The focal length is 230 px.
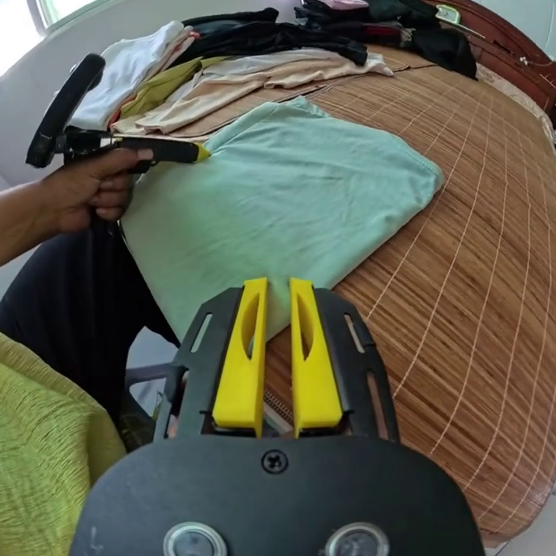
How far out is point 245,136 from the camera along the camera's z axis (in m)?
0.313

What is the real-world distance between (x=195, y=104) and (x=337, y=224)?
461 millimetres

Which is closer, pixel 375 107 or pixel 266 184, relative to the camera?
pixel 266 184

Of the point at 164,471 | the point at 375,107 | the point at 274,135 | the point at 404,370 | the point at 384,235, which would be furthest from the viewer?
the point at 375,107

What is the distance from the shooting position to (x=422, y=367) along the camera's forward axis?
0.172m

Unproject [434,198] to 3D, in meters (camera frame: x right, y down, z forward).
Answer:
(0.229, -0.120, 0.273)

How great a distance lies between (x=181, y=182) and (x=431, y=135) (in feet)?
1.630

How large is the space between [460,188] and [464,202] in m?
0.041

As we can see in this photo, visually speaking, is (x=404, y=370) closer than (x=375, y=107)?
Yes

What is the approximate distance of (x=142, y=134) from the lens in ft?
1.206

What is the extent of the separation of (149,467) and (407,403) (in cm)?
20.0

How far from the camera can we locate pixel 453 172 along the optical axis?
31.0 cm

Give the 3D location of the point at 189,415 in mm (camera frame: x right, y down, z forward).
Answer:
(-27, 41, 57)

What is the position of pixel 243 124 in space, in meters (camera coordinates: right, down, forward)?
(-0.057, -0.252, 0.321)

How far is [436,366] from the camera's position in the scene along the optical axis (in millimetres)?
171

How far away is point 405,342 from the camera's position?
18.5 centimetres

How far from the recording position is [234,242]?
0.755ft

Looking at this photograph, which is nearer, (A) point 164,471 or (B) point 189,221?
(A) point 164,471

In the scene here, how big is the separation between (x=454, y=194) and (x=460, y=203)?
22 millimetres

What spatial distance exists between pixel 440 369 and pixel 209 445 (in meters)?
0.218

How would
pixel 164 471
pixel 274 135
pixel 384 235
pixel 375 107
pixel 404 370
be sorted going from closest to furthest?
pixel 164 471 → pixel 404 370 → pixel 384 235 → pixel 274 135 → pixel 375 107

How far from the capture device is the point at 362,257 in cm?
22.3

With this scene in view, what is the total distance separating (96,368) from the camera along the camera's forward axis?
0.744 ft
